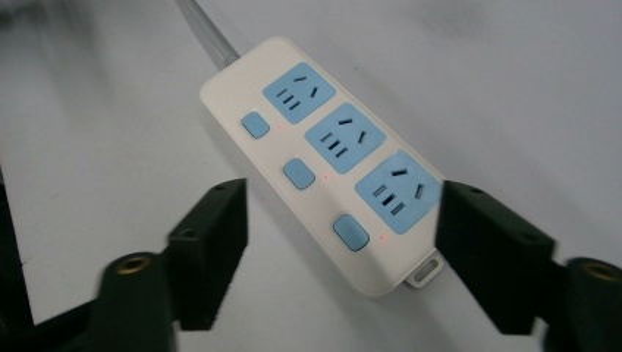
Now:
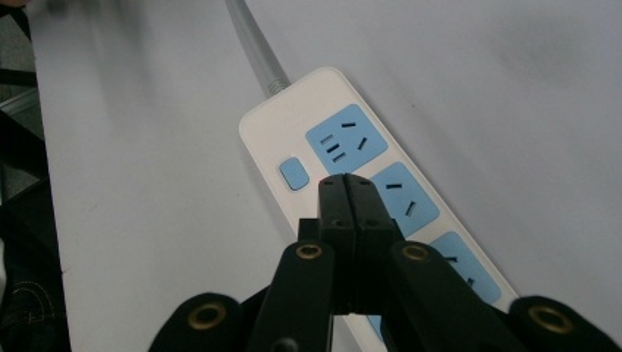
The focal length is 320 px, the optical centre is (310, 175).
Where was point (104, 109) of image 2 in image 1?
[61, 106]
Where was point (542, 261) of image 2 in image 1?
[479, 175]
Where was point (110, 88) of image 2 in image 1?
[66, 87]
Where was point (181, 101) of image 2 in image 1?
[140, 90]
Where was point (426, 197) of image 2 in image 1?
[374, 126]
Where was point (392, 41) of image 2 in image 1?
[331, 20]
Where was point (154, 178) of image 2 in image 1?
[118, 160]
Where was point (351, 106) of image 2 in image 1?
[300, 64]
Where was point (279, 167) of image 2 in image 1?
[241, 122]
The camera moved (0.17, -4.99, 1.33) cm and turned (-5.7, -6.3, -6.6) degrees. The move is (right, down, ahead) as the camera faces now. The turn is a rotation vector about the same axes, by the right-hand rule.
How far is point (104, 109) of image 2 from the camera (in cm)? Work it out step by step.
Same point in image 1: (61, 106)
Lens distortion: small
Without the rotation = (61, 106) rotated by (5.7, 6.3, 6.6) degrees = (118, 53)
Disparity in y = 53 - 109 = -56 px
Pixels from centre = 53 - 175 = -122 px
Depth = (focal length * move down - pixels from centre * move ahead) / disparity = (320 * (-4.99) - (-122) * 1.33) / (-56) = (-1596.8 - (-162.26)) / (-56) = -1434.54 / (-56) = 25.6 cm
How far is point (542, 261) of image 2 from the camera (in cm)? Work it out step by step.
Same point in image 1: (479, 175)
Lens distortion: small
Without the rotation = (479, 175) rotated by (5.7, 6.3, 6.6) degrees = (528, 165)
Disparity in y = 165 - 261 = -96 px
Pixels from centre = 165 - 175 = -10 px
Depth = (focal length * move down - pixels from centre * move ahead) / disparity = (320 * (-4.99) - (-10) * 1.33) / (-96) = (-1596.8 - (-13.3)) / (-96) = -1583.5 / (-96) = 16.5 cm
